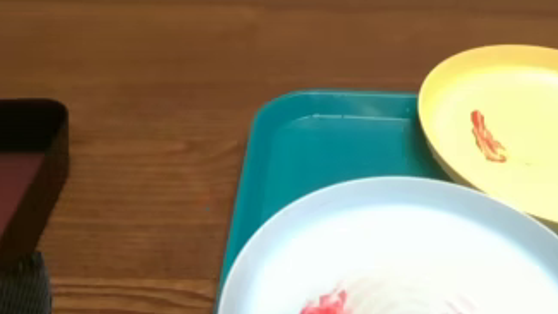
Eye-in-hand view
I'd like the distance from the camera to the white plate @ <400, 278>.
29.5 cm, roughly.

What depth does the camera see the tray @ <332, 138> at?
I'd say 40.6 cm.

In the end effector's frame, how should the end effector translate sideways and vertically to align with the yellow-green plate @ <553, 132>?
Go 16.8 cm right and 13.8 cm down.

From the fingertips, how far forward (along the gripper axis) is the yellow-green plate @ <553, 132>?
27.5 cm from the fingertips.

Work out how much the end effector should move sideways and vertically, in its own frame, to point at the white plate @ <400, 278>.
Move 4.3 cm right and 15.1 cm down.

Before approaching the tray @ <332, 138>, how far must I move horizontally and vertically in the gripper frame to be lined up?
It's 0.8 cm right and 14.3 cm down in the gripper's frame.

